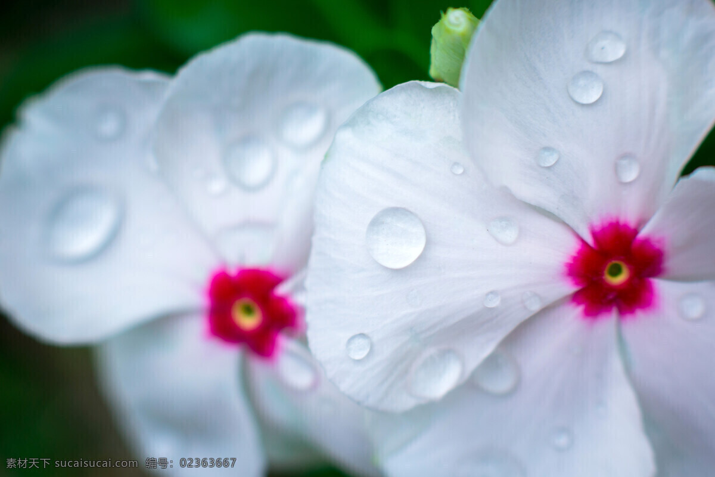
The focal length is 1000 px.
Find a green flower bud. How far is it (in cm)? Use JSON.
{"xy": [451, 44], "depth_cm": 6.8}
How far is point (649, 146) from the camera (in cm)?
6.6
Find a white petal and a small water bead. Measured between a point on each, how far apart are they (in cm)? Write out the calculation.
White petal: at (421, 254), depth ≈ 6.6 cm
Small water bead: at (82, 224), depth ≈ 8.4 cm
Difference in the image plane ≈ 2.7 cm
Depth difference = 8.4 - 6.6 = 1.8 cm
Total distance = √(difference in the image plane² + depth difference²) = √(2.7² + 1.8²) = 3.2 cm
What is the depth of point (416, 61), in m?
0.080
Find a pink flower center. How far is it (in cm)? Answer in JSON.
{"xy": [615, 271], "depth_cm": 7.1}
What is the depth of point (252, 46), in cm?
7.4
